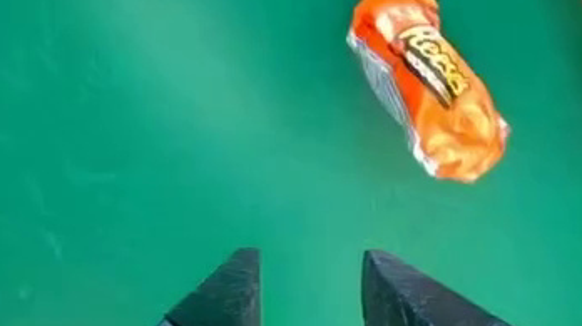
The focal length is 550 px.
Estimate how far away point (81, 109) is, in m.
0.23
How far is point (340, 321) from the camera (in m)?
0.25
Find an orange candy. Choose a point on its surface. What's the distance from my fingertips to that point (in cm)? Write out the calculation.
Where the fingertips would meet: at (324, 281), depth ≈ 10.9 cm
Orange candy: at (427, 84), depth ≈ 18.2 cm
Forward = object depth - fingertip depth = 18.2 - 10.9 = 7.3 cm
Right of the fingertips ≈ 4.2 cm
Down from the fingertips ≈ -5.3 cm
Distance = sqrt(forward^2 + right^2 + down^2) = sqrt(7.3^2 + 4.2^2 + (-5.3)^2) = 10.0 cm
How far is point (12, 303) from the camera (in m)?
0.27
